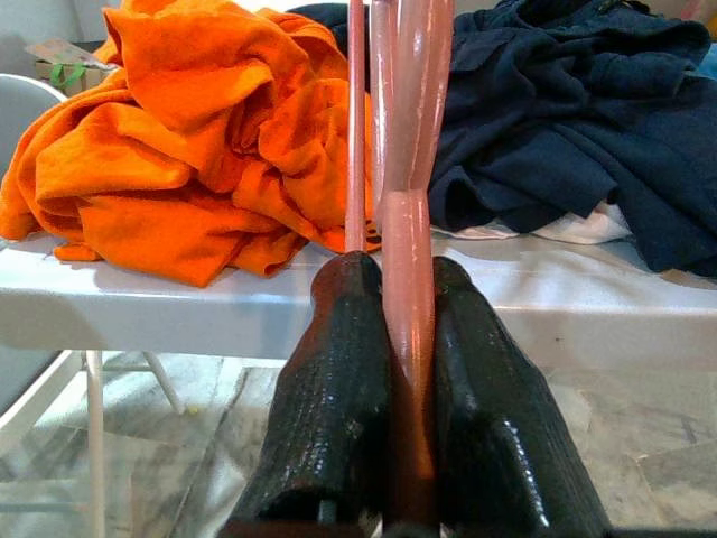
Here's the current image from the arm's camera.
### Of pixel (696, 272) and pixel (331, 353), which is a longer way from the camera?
pixel (696, 272)

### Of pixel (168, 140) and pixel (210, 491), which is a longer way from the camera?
pixel (210, 491)

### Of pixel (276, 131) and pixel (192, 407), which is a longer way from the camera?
pixel (192, 407)

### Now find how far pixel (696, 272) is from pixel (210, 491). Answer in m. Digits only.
0.930

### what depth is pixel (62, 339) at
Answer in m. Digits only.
0.247

